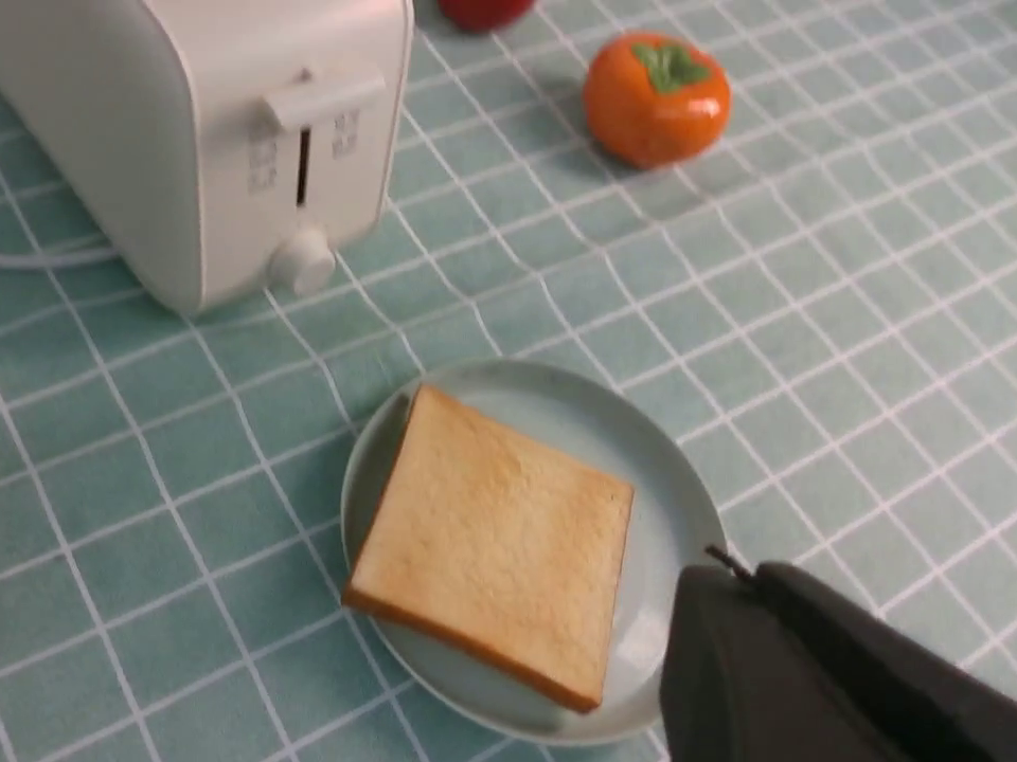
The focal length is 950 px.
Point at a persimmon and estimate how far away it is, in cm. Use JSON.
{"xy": [654, 91], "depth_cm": 51.8}
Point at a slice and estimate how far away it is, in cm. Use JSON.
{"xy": [489, 562], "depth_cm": 38.2}
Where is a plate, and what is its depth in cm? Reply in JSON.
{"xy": [546, 400], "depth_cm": 45.6}
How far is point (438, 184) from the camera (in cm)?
53.6
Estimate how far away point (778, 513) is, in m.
0.462
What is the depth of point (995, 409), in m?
0.526
